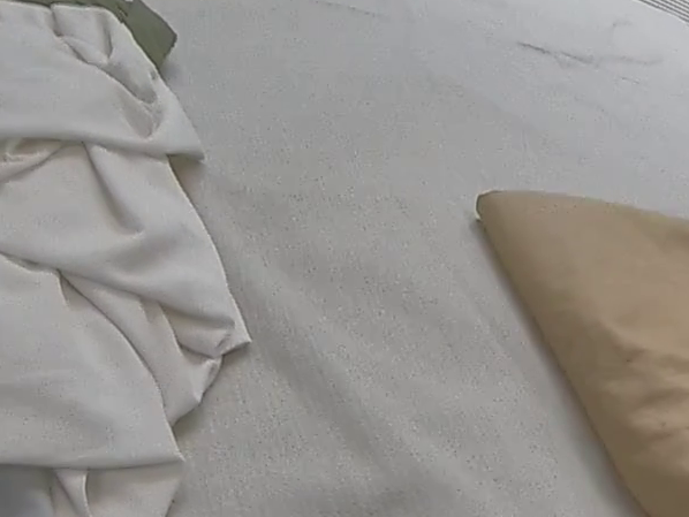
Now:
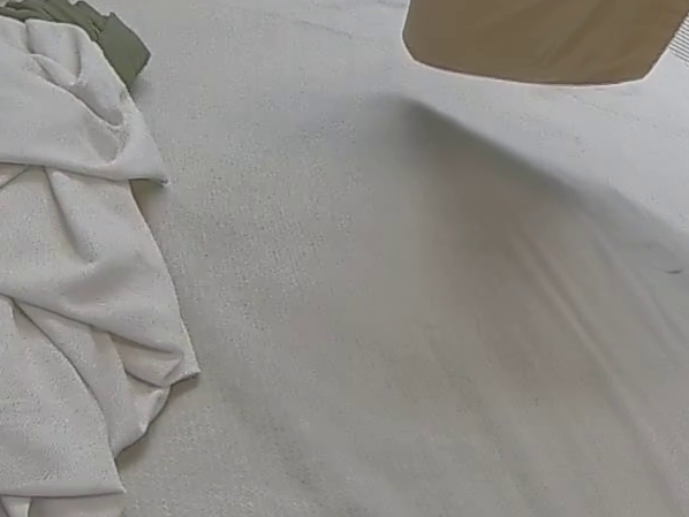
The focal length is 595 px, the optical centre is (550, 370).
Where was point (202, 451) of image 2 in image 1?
[258, 420]
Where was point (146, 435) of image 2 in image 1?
[201, 405]
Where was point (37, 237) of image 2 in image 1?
[80, 210]
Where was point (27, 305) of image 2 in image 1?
[74, 277]
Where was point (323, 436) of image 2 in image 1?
[378, 401]
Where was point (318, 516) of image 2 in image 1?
[379, 480]
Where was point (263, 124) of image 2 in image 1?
[294, 102]
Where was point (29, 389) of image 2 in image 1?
[81, 361]
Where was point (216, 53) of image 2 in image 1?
[240, 35]
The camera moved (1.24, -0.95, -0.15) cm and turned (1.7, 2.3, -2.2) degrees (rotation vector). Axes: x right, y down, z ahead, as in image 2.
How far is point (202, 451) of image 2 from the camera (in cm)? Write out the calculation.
In image 1: (258, 420)
Lens distortion: too large to triangulate
Depth ≈ 18.6 cm
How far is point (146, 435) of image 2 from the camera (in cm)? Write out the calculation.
In image 1: (201, 405)
Lens distortion: too large to triangulate
Depth ≈ 17.9 cm
